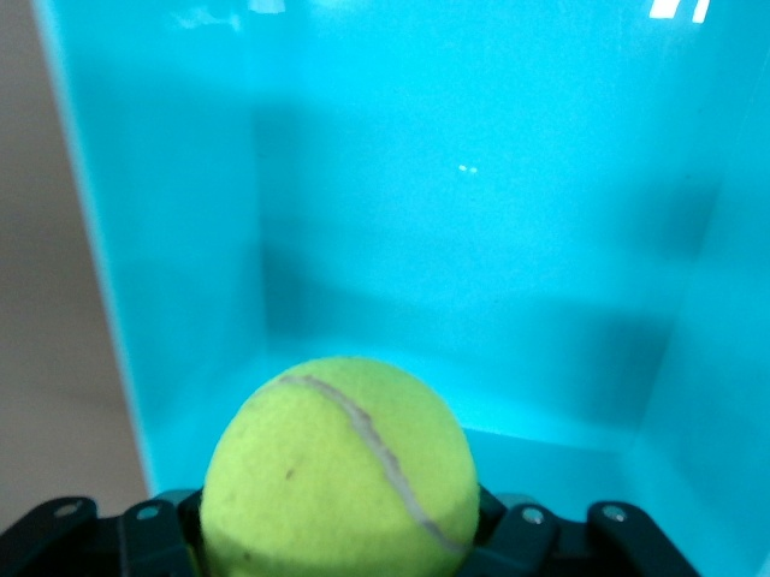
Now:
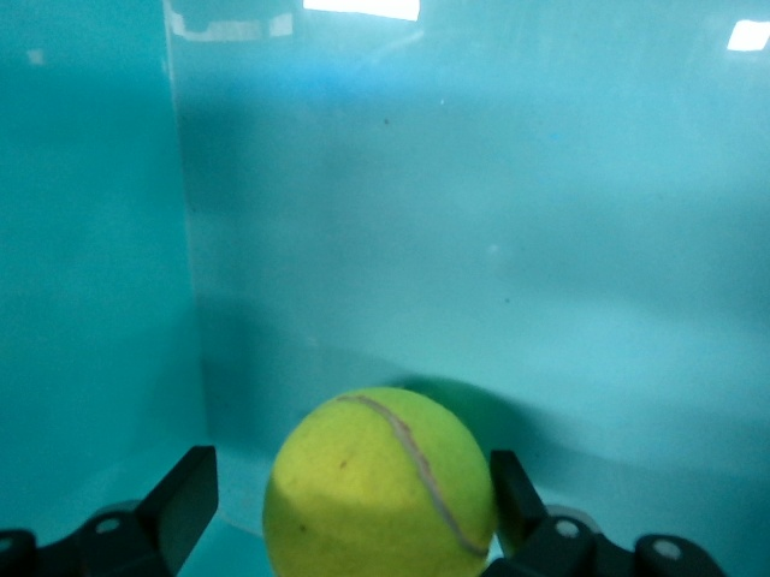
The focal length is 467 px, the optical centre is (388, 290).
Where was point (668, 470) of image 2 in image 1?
[583, 296]
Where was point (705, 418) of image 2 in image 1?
[599, 262]
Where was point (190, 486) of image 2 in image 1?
on the gripper
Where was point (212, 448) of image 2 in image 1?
on the gripper
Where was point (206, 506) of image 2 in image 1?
on the gripper
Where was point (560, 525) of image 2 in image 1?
on the gripper
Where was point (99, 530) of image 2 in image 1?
on the gripper
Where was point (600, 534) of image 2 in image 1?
on the gripper
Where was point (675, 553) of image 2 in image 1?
on the gripper
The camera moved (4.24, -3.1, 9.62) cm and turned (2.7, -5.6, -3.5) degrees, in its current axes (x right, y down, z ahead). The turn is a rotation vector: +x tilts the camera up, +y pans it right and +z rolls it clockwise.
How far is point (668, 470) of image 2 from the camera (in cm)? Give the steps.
Match in image 1: (583, 296)
Lens distortion: small
Without the rotation = (583, 296) rotated by (-2.7, 5.6, 3.5) degrees = (638, 333)
Disparity in y = 333 - 470 = -137 px
Pixels from centre = 333 - 290 = 43 px
Depth = (focal length * move down - pixels from centre * move ahead) / disparity = (467 * (-3.1) - 43 * 9.62) / (-137) = (-1447.7 - 413.66) / (-137) = -1861.36 / (-137) = 13.6 cm
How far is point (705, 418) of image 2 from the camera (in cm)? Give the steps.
Match in image 1: (599, 262)
Lens distortion: small
Without the rotation = (599, 262) rotated by (-2.7, 5.6, 3.5) degrees = (657, 298)
Disparity in y = 298 - 418 = -120 px
Pixels from centre = 298 - 290 = 8 px
Depth = (focal length * move down - pixels from centre * move ahead) / disparity = (467 * (-3.1) - 8 * 9.62) / (-120) = (-1447.7 - 76.96) / (-120) = -1524.66 / (-120) = 12.7 cm
